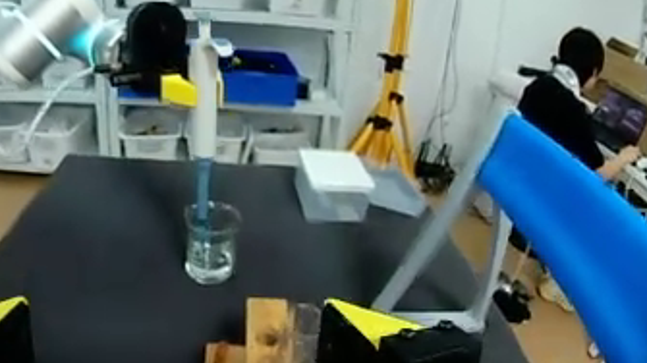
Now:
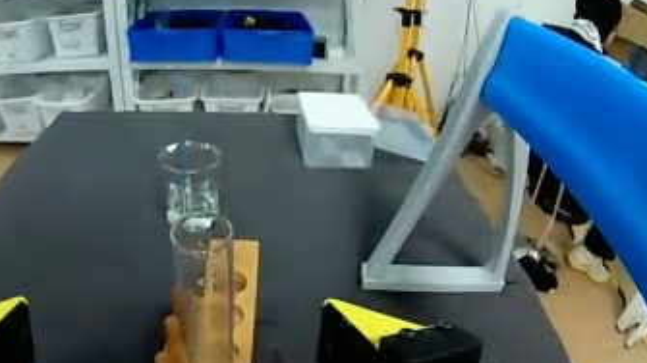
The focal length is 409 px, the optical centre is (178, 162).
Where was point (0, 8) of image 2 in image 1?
out of view
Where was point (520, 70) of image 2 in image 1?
[512, 162]
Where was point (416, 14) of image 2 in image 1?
[398, 59]
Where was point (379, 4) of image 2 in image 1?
[363, 49]
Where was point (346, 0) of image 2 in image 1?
[330, 43]
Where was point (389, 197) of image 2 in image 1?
[381, 249]
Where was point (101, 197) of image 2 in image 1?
[118, 247]
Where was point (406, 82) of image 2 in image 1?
[386, 125]
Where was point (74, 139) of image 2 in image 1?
[82, 183]
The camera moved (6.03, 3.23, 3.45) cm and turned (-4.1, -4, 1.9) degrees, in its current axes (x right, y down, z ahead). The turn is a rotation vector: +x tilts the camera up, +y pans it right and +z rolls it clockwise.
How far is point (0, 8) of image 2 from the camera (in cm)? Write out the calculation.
In image 1: out of view, so can't triangulate
Depth ≈ 236.9 cm
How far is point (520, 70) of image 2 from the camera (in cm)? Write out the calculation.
In image 1: (512, 162)
Lens distortion: too large to triangulate
Depth ≈ 18.7 cm
